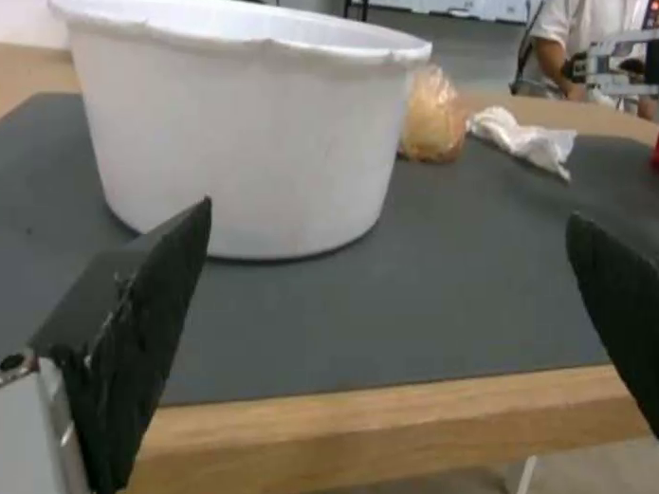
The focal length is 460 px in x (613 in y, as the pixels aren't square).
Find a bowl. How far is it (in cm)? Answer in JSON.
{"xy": [247, 122], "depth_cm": 22.5}
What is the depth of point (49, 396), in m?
0.07
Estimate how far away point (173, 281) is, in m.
0.10
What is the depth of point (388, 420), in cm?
18.9
